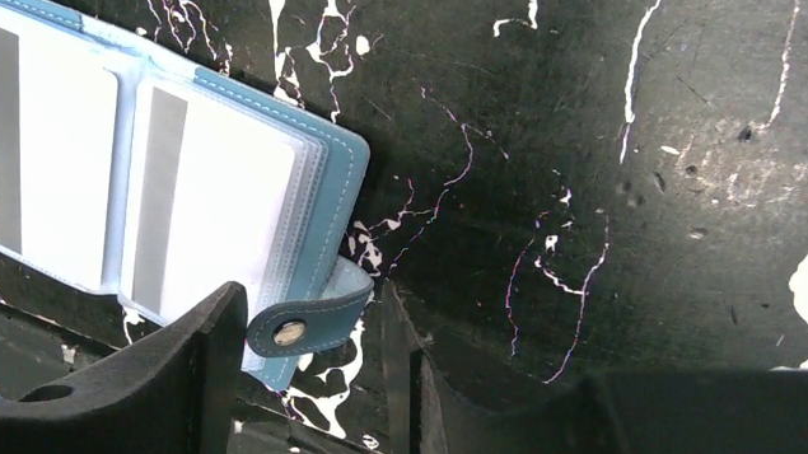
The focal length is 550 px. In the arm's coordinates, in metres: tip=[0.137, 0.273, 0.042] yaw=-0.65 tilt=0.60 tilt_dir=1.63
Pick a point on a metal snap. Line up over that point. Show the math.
Metal snap: pixel (292, 331)
Spot straight below the gripper: (310, 294)
Gap right in the picture ≈ -0.002 m
Gap up in the picture ≈ -0.009 m
Picture right, in the arm's axes = (cos(yaw), sin(yaw)) = (cos(-0.65), sin(-0.65)) = (0.796, -0.605)
Picture up, in the arm's axes = (-sin(yaw), cos(yaw)) = (0.605, 0.796)
Move = gap right × picture right + gap up × picture up = -0.002 × (0.796, -0.605) + (-0.009) × (0.605, 0.796) = (-0.007, -0.006) m
Target = tip + move = (0.137, 0.273) + (-0.007, -0.006) = (0.130, 0.267) m
Distance to move = √((-0.007)² + (-0.006)²) = 0.009 m
Lined up before moving (within 0.02 m)? 0.009 < 0.02, so yes
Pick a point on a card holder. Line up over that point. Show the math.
Card holder: pixel (126, 169)
Spot straight below the gripper: (310, 294)
Gap right in the picture ≈ -0.072 m
Gap up in the picture ≈ 0.021 m
Picture right, in the arm's axes = (cos(yaw), sin(yaw)) = (cos(-0.65), sin(-0.65)) = (0.796, -0.605)
Picture up, in the arm's axes = (-sin(yaw), cos(yaw)) = (0.605, 0.796)
Move = gap right × picture right + gap up × picture up = -0.072 × (0.796, -0.605) + 0.021 × (0.605, 0.796) = (-0.045, 0.060) m
Target = tip + move = (0.137, 0.273) + (-0.045, 0.060) = (0.092, 0.333) m
Distance to move = √((-0.045)² + 0.060²) = 0.075 m
Lined up before moving (within 0.02 m)? 0.075 ≥ 0.02, so no
